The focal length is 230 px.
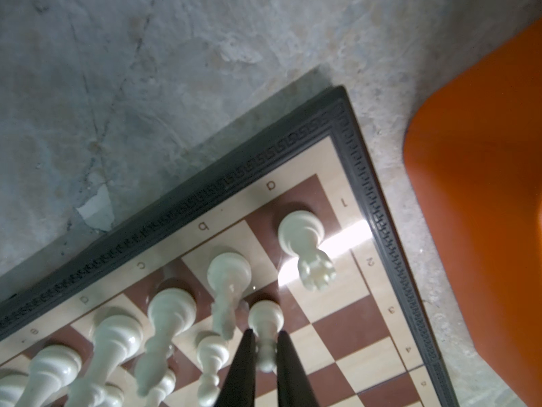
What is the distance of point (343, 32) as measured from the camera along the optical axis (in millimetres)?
83

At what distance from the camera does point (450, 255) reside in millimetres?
109

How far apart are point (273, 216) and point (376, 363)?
0.102 meters

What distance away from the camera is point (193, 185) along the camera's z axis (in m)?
0.086

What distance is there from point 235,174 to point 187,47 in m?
0.044

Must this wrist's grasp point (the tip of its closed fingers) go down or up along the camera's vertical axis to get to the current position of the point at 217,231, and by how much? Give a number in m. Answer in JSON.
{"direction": "up", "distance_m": 0.043}

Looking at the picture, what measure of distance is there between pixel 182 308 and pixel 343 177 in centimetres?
8.1

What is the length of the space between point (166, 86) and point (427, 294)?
16.3cm

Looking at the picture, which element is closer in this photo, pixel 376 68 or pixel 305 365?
pixel 376 68

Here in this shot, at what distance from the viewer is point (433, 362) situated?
0.129 m

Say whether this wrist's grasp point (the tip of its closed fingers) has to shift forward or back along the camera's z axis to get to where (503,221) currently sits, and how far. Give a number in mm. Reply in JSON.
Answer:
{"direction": "back", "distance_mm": 28}

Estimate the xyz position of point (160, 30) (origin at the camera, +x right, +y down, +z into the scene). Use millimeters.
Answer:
(-38, -55, 78)

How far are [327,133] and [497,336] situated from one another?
124mm

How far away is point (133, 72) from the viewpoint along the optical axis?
0.081m

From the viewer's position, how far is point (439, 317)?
14.0 centimetres

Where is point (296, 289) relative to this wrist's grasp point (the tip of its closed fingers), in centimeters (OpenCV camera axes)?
(1.5, -1.7, 1.1)

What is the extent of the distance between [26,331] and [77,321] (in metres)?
0.024

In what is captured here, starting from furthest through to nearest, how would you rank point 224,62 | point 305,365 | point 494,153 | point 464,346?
point 464,346 > point 305,365 > point 224,62 > point 494,153

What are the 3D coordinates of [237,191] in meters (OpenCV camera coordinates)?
(-0.013, -0.004, 0.086)

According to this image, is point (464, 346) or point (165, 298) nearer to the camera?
point (165, 298)

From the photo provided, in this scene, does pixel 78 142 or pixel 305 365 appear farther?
pixel 305 365

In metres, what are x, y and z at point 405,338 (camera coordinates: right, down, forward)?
(0.070, 0.066, 0.121)

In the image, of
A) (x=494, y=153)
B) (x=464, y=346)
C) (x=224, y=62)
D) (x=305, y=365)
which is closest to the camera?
(x=494, y=153)

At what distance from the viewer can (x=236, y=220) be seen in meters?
0.090

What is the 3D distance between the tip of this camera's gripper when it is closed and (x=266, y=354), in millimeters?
9

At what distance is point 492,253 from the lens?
0.256ft

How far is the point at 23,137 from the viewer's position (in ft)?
0.277
